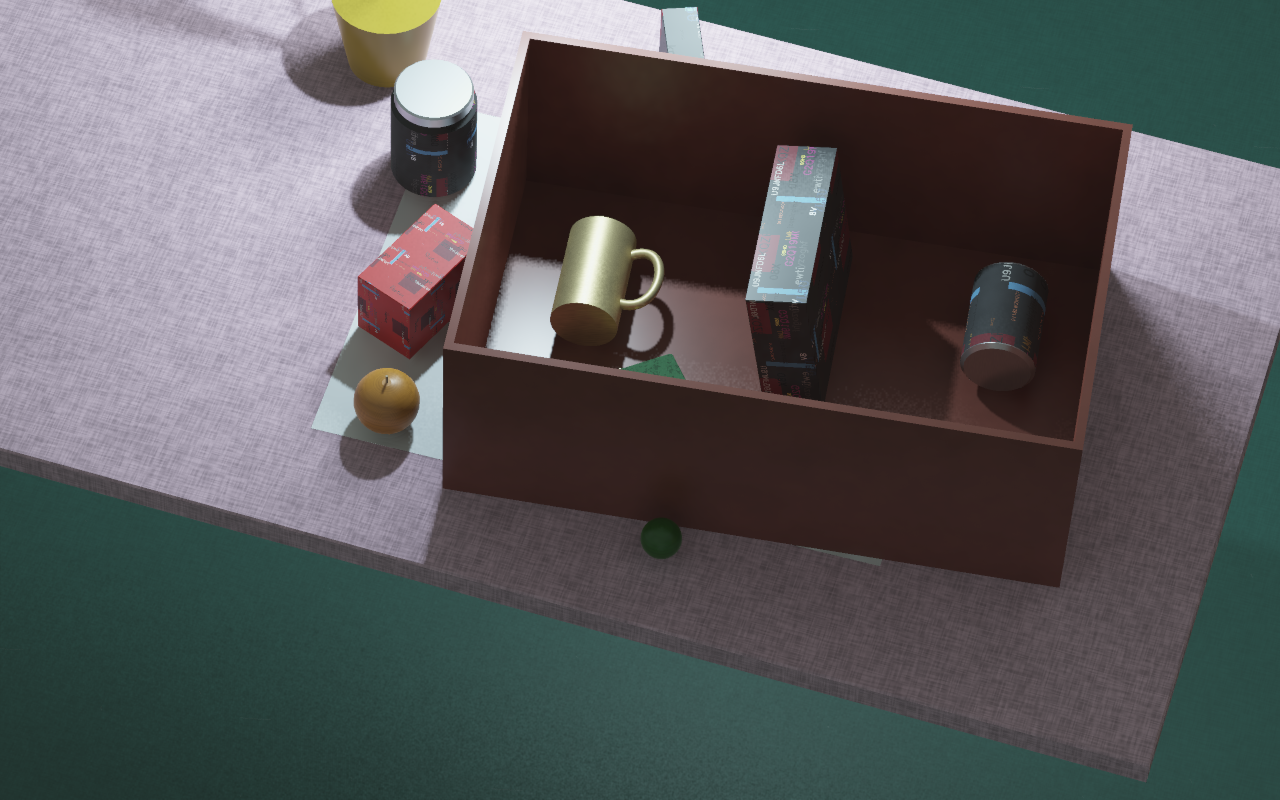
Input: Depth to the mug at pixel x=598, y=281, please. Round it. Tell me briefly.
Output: Looks like 5.1 metres.
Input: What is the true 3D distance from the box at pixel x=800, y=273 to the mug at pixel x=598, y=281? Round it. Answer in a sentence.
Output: My estimate is 0.2 metres.
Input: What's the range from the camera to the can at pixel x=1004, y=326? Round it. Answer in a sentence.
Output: The depth is 5.1 metres.
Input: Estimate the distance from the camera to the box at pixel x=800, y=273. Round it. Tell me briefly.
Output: Approximately 5.0 metres.
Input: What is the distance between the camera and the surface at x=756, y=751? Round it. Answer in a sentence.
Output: It's roughly 5.9 metres from the lens.
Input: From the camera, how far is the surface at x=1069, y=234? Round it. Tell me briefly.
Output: 5.2 metres.
